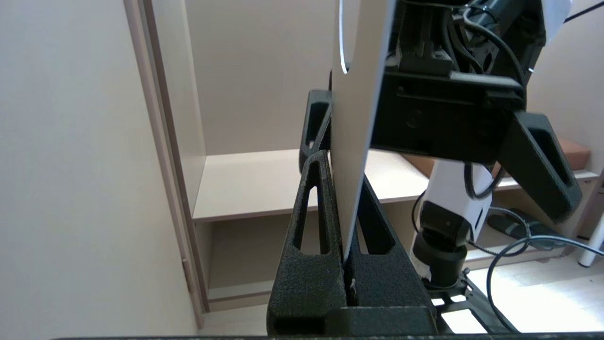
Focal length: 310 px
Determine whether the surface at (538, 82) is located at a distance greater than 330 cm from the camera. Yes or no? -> no
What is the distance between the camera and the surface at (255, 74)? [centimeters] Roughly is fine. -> 122
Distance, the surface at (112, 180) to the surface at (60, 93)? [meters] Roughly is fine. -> 0.15
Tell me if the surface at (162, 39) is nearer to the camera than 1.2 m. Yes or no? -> yes
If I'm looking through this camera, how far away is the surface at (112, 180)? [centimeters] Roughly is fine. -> 47
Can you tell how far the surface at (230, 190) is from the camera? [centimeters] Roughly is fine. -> 105
